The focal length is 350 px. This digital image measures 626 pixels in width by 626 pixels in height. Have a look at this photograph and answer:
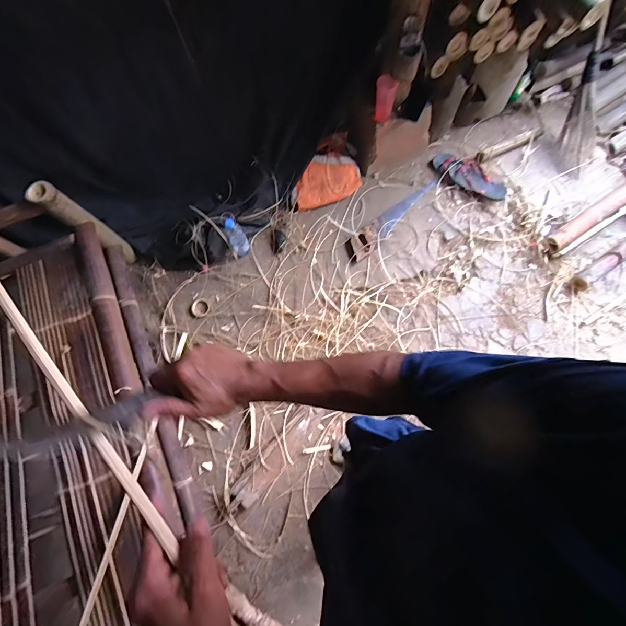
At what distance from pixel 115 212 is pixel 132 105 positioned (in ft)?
1.37

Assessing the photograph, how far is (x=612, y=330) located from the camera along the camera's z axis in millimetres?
1328

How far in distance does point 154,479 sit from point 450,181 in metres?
1.54

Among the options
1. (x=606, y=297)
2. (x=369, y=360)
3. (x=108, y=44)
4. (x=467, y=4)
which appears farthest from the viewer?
(x=606, y=297)

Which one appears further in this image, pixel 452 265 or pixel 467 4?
pixel 452 265

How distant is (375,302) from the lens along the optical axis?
53.97 inches

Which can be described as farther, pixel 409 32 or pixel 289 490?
pixel 289 490

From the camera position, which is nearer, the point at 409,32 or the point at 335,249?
the point at 409,32

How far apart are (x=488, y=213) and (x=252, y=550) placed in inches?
62.80

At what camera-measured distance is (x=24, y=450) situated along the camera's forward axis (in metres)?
1.01

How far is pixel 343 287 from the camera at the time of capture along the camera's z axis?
1.42 m

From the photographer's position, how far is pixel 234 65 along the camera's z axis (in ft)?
4.09

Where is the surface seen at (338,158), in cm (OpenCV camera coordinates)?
(11.1, -66.0, 147.4)

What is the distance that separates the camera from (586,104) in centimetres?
132.8

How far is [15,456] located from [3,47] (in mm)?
1217

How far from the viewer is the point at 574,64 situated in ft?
4.65

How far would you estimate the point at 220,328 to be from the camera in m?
1.42

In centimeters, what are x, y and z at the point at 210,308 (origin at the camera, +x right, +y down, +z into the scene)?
(-42.6, -2.1, 144.0)

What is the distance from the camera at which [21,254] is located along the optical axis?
1.20 metres

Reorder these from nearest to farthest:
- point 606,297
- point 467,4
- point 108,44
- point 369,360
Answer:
point 369,360, point 467,4, point 108,44, point 606,297

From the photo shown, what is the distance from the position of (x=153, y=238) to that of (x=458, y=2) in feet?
4.42

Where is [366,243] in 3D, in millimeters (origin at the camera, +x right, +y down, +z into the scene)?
(225, -293, 1450)

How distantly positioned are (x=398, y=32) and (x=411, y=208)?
606 millimetres
